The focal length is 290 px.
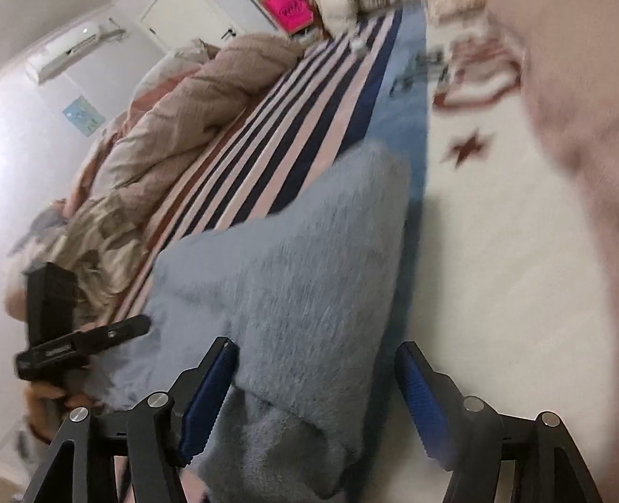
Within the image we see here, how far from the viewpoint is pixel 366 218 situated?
12.1 centimetres

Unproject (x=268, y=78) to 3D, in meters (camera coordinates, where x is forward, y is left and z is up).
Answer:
(0.765, 0.124, 0.529)

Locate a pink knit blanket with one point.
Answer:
(612, 147)

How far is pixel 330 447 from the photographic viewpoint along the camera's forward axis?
0.294ft

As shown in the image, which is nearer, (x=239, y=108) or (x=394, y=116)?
(x=394, y=116)

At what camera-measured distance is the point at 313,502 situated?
7.7cm

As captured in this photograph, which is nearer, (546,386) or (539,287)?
(546,386)

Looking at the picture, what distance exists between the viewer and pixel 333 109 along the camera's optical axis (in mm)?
372

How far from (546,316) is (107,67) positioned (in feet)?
11.699

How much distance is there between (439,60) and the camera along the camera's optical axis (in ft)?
0.924

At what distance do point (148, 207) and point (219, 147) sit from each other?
0.235 meters

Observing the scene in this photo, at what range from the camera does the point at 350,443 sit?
9.0cm

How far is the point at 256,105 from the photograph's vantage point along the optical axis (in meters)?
0.730

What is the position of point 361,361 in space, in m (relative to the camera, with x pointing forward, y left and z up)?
(0.100, -0.019, -0.040)

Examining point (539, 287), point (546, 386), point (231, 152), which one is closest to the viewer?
point (546, 386)

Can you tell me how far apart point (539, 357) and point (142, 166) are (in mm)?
823

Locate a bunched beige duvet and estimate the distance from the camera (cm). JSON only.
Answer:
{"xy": [187, 123], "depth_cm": 65.7}

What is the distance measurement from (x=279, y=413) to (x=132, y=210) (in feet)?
2.278

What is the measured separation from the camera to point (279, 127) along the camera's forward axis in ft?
1.526
